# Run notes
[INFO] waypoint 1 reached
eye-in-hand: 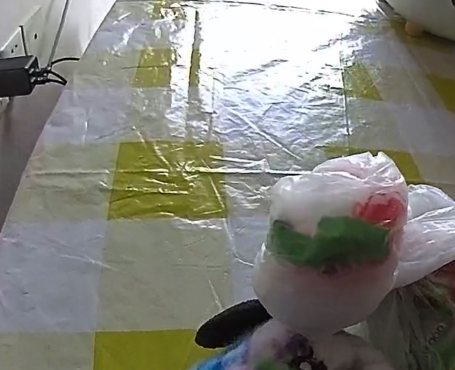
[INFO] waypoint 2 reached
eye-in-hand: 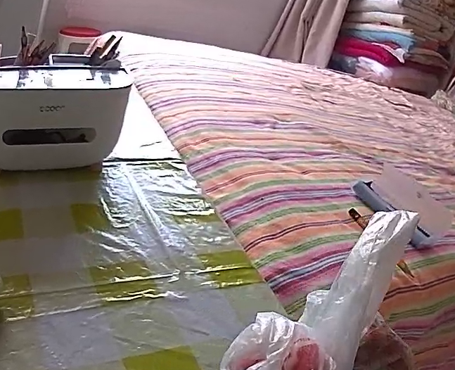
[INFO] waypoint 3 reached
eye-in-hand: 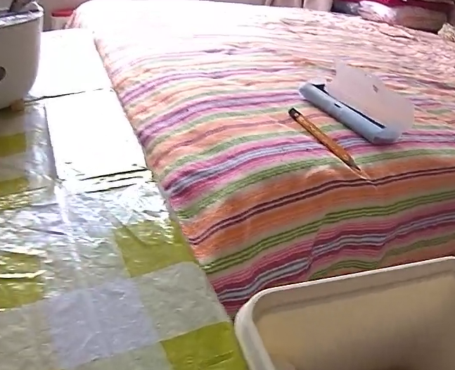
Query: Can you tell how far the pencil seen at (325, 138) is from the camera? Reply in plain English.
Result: The camera is 48.2 cm from the pencil seen at (325, 138).
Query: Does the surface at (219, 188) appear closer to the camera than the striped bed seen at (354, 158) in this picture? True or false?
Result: true
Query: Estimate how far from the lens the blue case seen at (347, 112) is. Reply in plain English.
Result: Close to 52.5 cm.
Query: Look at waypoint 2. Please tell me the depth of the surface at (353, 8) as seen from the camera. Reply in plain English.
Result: That's 285.3 cm.
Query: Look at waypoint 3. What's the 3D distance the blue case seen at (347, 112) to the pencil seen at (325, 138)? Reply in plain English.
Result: About 7.0 cm, straight-line.
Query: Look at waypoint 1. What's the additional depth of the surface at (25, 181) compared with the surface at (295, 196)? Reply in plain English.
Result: The gap is 11.7 cm.
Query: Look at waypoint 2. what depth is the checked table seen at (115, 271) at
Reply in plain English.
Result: 39.2 cm from the camera.
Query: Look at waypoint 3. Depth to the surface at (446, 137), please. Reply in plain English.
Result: Somewhere near 58.3 cm.
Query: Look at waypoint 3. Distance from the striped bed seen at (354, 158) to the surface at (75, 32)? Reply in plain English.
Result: Estimated: 77.9 cm.
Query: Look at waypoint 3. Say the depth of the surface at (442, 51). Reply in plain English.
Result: The camera is 149.9 cm from the surface at (442, 51).
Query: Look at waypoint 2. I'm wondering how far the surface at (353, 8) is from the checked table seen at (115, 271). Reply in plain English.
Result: That's roughly 297.6 cm.
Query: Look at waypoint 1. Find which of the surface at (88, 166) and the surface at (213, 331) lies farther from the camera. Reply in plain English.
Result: That's the surface at (88, 166).
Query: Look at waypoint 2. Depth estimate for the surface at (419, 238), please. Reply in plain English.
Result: It's roughly 55.9 cm from the lens.
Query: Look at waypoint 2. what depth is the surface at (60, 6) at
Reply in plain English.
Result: Looks like 239.3 cm.
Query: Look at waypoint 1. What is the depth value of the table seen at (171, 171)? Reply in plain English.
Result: Roughly 22.4 cm from the viewpoint.
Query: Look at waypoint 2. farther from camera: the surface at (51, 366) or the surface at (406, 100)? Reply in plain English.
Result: The surface at (406, 100) is deeper.
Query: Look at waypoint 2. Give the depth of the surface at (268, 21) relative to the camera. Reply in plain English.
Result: Somewhere near 299.8 cm.
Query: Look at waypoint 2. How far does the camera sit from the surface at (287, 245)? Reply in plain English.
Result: Roughly 51.4 cm from the viewpoint.
